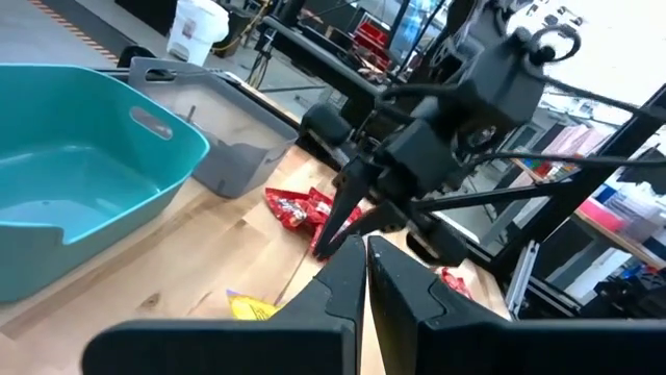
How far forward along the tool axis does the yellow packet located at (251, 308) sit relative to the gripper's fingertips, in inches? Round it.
5 in more.
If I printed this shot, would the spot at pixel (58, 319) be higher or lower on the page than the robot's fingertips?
In the shot, the spot at pixel (58, 319) appears lower than the robot's fingertips.
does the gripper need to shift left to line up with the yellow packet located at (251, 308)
Yep
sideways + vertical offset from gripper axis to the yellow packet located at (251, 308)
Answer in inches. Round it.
It's 3 in to the left and 5 in down.
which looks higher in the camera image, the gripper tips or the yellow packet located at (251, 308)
In the camera image, the gripper tips appear higher than the yellow packet located at (251, 308).
